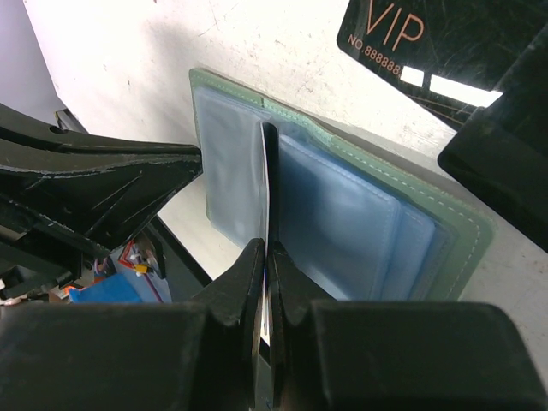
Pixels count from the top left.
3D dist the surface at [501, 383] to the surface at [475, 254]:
7.8 centimetres
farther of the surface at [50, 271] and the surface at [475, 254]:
The surface at [50, 271]
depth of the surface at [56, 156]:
16.9 centimetres
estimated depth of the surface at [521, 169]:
8.2 centimetres
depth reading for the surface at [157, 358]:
3.0 centimetres
